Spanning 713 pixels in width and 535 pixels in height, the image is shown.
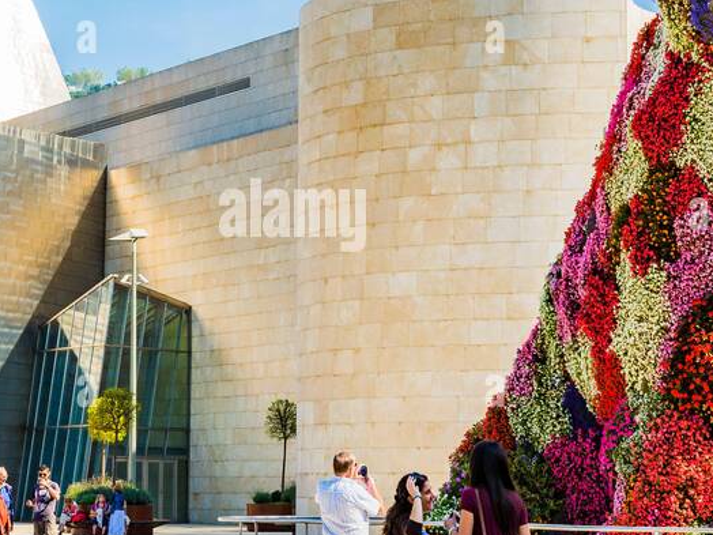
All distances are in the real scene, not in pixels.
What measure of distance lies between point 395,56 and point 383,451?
8.88m

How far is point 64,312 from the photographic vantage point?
5801cm

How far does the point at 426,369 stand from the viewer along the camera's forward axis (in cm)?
3829

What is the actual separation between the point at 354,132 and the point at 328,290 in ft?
12.1

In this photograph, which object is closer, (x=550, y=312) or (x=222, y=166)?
(x=550, y=312)

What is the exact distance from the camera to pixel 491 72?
38.7 meters

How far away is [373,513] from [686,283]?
720 centimetres

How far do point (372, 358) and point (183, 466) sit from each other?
67.8 feet

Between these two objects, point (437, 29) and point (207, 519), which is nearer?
point (437, 29)

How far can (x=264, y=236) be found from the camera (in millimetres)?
55467

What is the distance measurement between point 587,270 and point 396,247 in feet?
57.2

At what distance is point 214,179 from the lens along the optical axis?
5779 cm

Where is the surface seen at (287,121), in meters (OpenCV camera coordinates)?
(-2.35, -4.97, 58.74)

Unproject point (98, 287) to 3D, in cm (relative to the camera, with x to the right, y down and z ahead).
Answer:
(-856, 68, 5678)

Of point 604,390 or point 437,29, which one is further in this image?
point 437,29

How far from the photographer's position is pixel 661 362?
1981cm

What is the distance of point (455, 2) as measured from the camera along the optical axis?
38.8 meters

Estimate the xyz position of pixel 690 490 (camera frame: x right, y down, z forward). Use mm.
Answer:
(3699, 2475, 19198)

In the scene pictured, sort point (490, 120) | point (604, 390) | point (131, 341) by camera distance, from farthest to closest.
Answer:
1. point (131, 341)
2. point (490, 120)
3. point (604, 390)

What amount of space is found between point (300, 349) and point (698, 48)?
2154cm

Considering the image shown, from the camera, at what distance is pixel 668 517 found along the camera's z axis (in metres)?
19.3

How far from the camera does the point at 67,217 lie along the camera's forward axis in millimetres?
61605

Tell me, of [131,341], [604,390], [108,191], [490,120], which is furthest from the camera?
[108,191]
